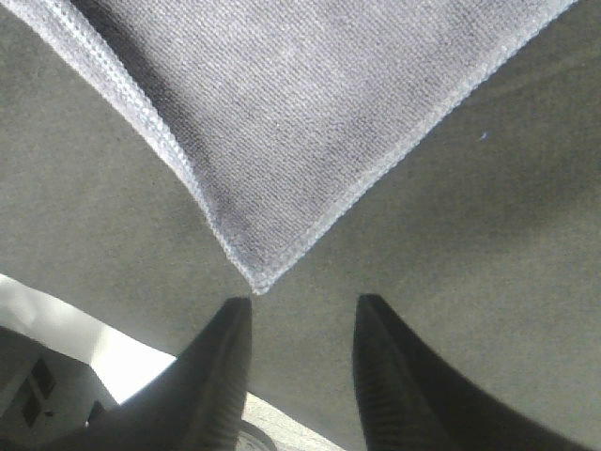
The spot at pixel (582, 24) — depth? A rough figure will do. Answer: 0.14 m
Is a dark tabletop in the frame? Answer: yes
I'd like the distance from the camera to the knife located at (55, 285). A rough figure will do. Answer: I can't see the knife here.
